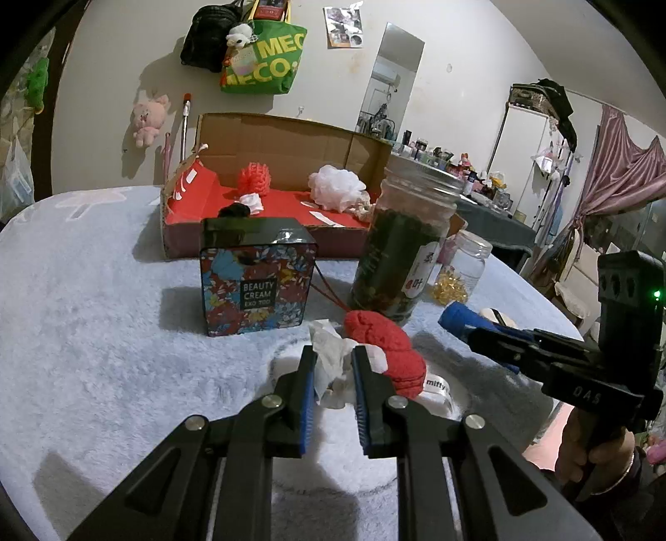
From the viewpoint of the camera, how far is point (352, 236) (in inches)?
9.82

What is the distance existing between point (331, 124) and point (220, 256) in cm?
134.6

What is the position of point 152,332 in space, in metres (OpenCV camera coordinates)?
(-0.117, 0.028, 0.134)

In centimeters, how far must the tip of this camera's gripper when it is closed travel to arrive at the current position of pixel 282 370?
3.6

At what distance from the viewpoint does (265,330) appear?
0.168 m

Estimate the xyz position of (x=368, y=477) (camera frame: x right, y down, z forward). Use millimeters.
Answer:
(17, 93, 100)

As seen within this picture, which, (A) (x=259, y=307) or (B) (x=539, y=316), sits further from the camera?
(B) (x=539, y=316)

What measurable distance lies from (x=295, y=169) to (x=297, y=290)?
35.4 centimetres

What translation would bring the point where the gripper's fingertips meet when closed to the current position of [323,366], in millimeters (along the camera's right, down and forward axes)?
(-5, 2, -12)

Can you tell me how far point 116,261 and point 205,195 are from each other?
155mm

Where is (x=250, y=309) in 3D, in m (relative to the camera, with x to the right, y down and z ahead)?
(-0.051, 0.013, 0.152)

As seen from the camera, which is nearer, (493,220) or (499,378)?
(499,378)

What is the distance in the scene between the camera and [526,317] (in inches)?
11.06

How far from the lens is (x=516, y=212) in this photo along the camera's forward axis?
4.861 ft

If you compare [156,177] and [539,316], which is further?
[156,177]

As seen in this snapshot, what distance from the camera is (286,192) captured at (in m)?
0.441

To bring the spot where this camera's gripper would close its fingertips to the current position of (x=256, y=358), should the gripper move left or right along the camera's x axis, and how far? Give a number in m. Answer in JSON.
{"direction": "left", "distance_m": 0.046}

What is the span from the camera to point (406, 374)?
0.130m

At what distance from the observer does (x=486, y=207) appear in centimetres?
118.5

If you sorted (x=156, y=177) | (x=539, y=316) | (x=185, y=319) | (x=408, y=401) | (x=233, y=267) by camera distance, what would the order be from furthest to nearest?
(x=156, y=177) → (x=539, y=316) → (x=185, y=319) → (x=233, y=267) → (x=408, y=401)

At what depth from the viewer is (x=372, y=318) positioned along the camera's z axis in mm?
166

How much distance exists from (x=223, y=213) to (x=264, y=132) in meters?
0.236

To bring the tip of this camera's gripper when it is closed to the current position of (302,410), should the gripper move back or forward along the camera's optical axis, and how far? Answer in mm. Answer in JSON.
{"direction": "back", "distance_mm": 54}

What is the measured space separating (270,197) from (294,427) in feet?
1.270

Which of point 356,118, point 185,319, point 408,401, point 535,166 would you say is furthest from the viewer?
point 535,166

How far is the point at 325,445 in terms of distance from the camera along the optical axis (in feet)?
0.365

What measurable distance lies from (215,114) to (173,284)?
1.070ft
